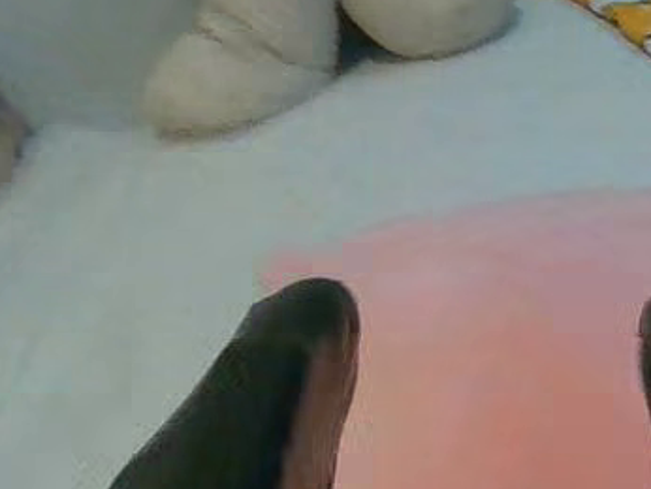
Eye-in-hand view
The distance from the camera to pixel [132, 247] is 70.7 centimetres.
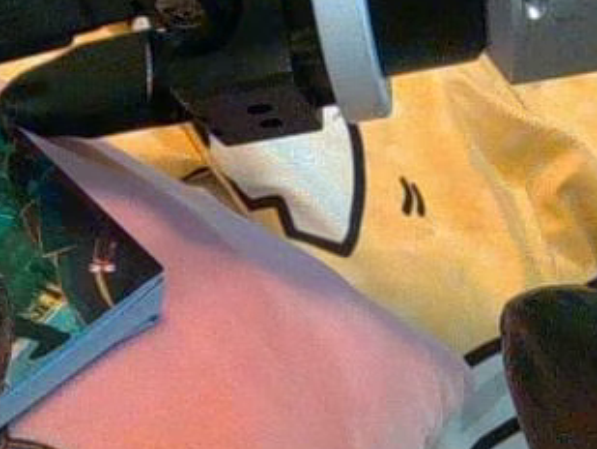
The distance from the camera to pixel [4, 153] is 18.9 centimetres.
